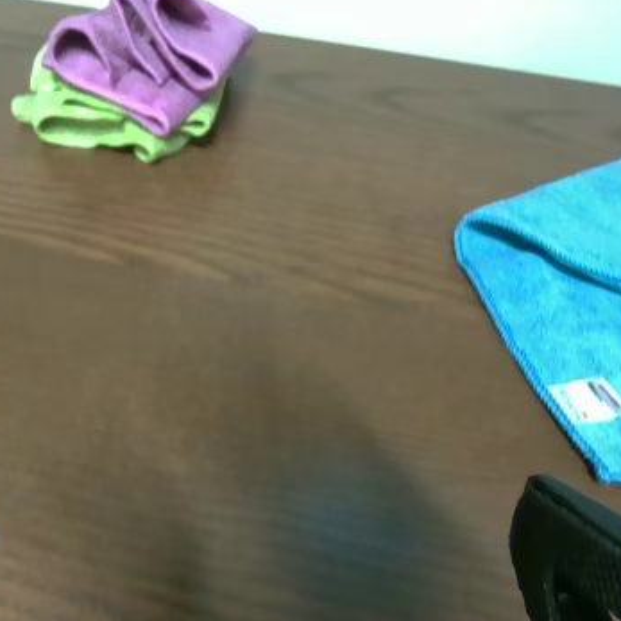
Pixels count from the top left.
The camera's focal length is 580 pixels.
the purple cloth at (149, 51) L/R of the fingertips	left
pre-approach TCP alignment for the lime-green cloth at (77, 120) (mm)	left by 106, then up by 11
the small white tag lateral offset from the fingertips (mm)	right by 171
